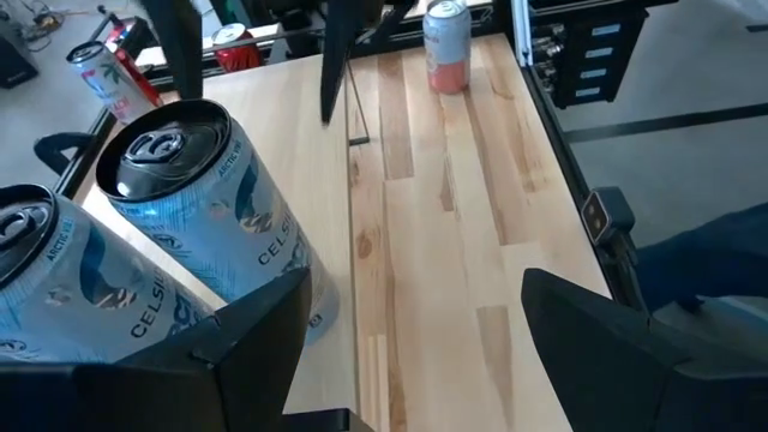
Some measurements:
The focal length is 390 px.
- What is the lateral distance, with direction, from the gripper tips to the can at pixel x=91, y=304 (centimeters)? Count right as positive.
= -12.2
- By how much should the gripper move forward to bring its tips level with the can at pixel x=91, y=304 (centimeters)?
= 3.0
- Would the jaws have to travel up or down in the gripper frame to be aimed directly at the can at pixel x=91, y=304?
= down
